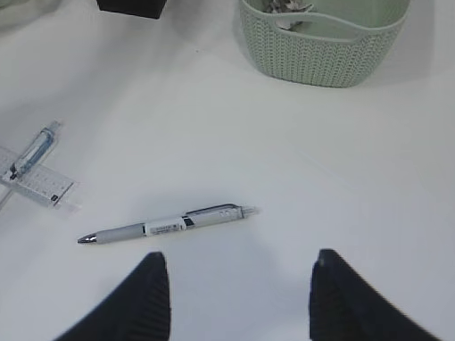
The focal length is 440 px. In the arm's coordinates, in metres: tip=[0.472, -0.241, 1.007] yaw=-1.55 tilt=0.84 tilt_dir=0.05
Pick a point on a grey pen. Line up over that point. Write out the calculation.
Grey pen: at (227, 212)
Spot straight below the gripper: (242, 326)
Gap right in the image ~ -0.011 m
Gap up in the image ~ 0.090 m
Image right, in the arm's axes = (cos(yaw), sin(yaw)) = (cos(-1.55), sin(-1.55)) = (0.021, -1.000)
Image up, in the arm's axes = (-sin(yaw), cos(yaw)) = (1.000, 0.021)
Move = gap right * image right + gap up * image up = -0.011 * (0.021, -1.000) + 0.090 * (1.000, 0.021) = (0.090, 0.013) m
Target = tip + move = (0.472, -0.241) + (0.090, 0.013) = (0.562, -0.228) m
Length of the move = sqrt(0.090**2 + 0.013**2) = 0.091 m
Already lined up (within 0.02 m)? 0.091 >= 0.02, so no
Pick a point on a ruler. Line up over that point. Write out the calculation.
Ruler: at (42, 184)
Spot straight below the gripper: (242, 326)
Gap right in the image ~ -0.176 m
Gap up in the image ~ 0.125 m
Image right, in the arm's axes = (cos(yaw), sin(yaw)) = (cos(-1.55), sin(-1.55)) = (0.021, -1.000)
Image up, in the arm's axes = (-sin(yaw), cos(yaw)) = (1.000, 0.021)
Move = gap right * image right + gap up * image up = -0.176 * (0.021, -1.000) + 0.125 * (1.000, 0.021) = (0.121, 0.179) m
Target = tip + move = (0.472, -0.241) + (0.121, 0.179) = (0.593, -0.062) m
Length of the move = sqrt(0.121**2 + 0.179**2) = 0.216 m
Already lined up (within 0.02 m)? 0.216 >= 0.02, so no
